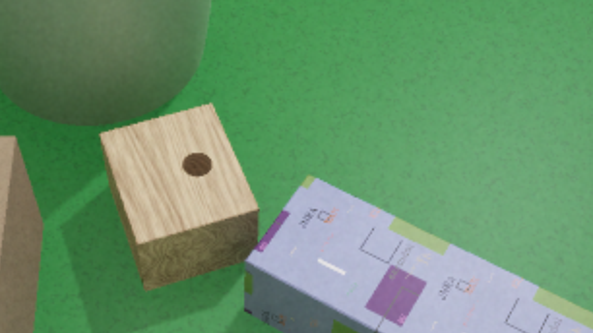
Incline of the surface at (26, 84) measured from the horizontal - 83 deg
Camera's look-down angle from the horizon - 53 deg
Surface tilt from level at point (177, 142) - 0 deg
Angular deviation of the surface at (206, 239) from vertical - 0 deg
